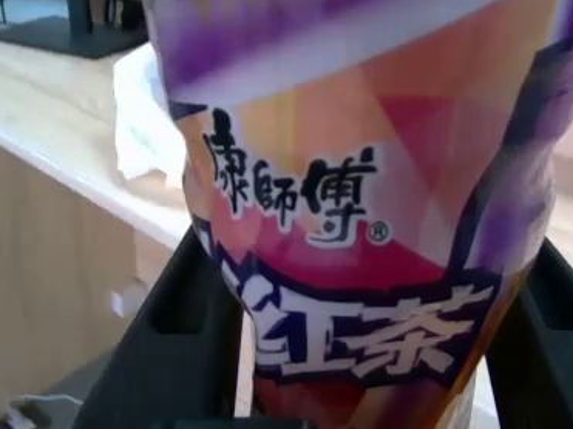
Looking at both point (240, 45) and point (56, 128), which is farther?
point (56, 128)

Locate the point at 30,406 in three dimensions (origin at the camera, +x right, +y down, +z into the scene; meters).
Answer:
(-0.671, 0.506, 1.381)

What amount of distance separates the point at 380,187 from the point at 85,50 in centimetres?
95.8

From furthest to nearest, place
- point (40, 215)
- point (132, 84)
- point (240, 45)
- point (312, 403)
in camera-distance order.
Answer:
point (40, 215) → point (132, 84) → point (312, 403) → point (240, 45)

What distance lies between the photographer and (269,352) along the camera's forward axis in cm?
8.2

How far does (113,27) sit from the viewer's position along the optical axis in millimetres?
1038

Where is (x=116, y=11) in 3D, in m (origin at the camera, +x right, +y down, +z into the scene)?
(-0.343, -0.412, 1.032)

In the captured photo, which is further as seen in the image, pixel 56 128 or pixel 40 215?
pixel 40 215

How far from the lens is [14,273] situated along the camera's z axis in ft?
3.996

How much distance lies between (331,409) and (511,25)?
65 millimetres

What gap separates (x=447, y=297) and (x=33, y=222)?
4.191ft

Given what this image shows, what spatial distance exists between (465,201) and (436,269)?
11mm

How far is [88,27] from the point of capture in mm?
983

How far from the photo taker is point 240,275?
0.076m

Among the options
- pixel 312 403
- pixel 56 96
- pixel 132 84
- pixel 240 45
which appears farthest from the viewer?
pixel 56 96

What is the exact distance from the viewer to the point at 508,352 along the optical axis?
88 millimetres

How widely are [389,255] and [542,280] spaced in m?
0.041

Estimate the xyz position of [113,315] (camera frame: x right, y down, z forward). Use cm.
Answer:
(-49.3, 28.9, 148.7)

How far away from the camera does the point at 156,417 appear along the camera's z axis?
0.069m

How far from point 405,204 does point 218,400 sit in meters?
0.041

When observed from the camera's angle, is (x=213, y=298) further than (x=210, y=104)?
Yes

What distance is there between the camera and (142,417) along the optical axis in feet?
0.227

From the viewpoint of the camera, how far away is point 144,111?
0.542 metres
